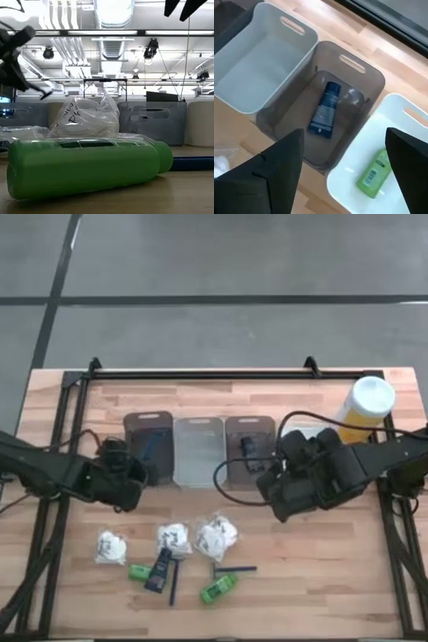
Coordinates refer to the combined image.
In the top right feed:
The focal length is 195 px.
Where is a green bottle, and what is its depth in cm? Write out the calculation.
Pixel: (375, 172)
Edge pixels: (368, 167), (385, 178)
Size in pixels = sqrt((385 - 368)**2 + (178 - 167)**2) = 20 px
Real size ~ 3.4 cm
Depth = focal length * real size / size in pixels = 195 * 3.4 / 20 = 33.1 cm
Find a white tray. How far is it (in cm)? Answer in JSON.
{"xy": [421, 122], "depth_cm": 34.1}
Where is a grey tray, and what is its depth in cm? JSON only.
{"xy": [364, 74], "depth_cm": 36.2}
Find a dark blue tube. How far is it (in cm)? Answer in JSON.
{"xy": [324, 110], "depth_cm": 36.2}
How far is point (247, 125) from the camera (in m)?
0.355
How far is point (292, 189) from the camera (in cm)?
8.6
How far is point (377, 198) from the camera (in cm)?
33.5
